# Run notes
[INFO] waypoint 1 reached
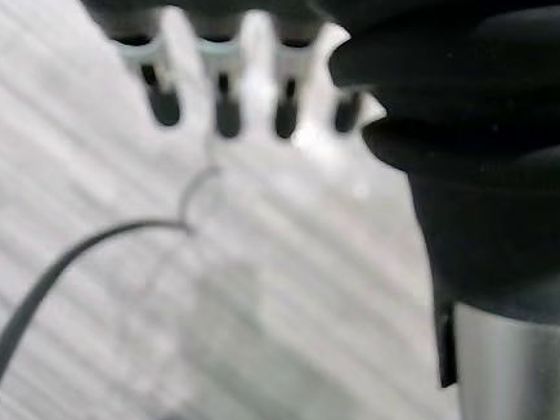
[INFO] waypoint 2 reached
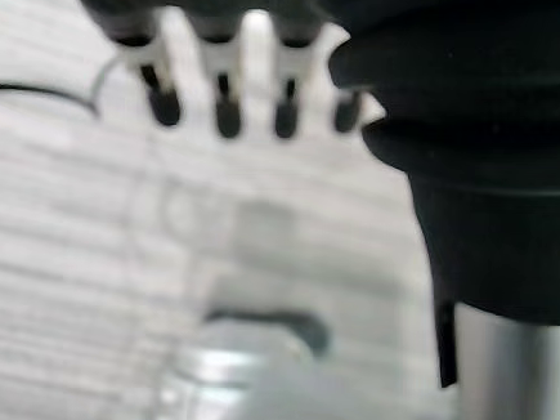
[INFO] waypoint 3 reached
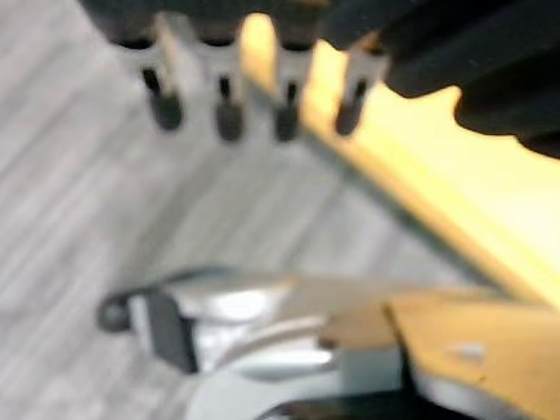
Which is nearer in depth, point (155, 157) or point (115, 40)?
Point (115, 40) is nearer the lens.
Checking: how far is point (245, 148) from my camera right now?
Roughly 557 millimeters from the viewpoint.
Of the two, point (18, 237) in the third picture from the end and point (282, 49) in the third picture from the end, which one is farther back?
point (18, 237) in the third picture from the end
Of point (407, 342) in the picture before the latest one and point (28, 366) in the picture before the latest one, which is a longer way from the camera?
It's point (407, 342) in the picture before the latest one.
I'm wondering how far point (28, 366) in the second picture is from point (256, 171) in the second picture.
roughly 416 millimeters
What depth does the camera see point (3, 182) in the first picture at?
Close to 505 millimeters.
